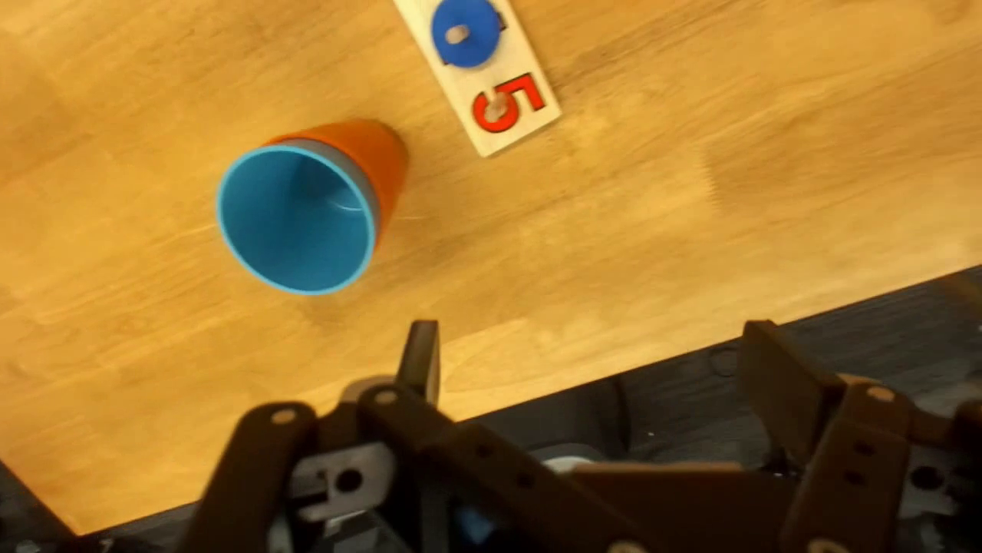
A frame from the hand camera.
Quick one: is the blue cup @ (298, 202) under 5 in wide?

Yes

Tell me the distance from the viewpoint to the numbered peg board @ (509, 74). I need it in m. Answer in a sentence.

The distance between the lens and the numbered peg board @ (509, 74) is 0.319 m.

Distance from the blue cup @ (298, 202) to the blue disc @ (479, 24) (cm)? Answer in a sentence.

The distance from the blue disc @ (479, 24) to the blue cup @ (298, 202) is 14.4 cm.

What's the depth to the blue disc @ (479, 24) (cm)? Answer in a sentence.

The blue disc @ (479, 24) appears at a camera distance of 30.1 cm.

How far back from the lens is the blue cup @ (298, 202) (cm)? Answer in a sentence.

Relative to the camera, the blue cup @ (298, 202) sits at a depth of 33.1 cm.

